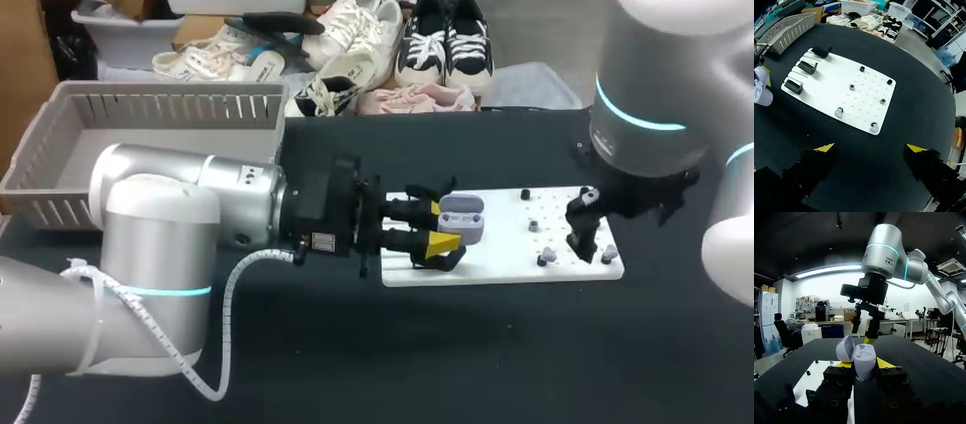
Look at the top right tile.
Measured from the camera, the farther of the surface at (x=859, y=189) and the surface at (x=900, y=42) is the surface at (x=900, y=42).
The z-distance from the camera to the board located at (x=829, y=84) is twenty-two centimetres.
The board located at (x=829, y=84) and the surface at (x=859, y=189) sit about twenty-eight centimetres from each other.
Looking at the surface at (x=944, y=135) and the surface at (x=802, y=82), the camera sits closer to the surface at (x=802, y=82).
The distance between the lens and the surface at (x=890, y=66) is twenty-seven centimetres.
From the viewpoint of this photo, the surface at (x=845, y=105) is twenty-one centimetres away.
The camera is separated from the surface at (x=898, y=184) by eighteen centimetres.
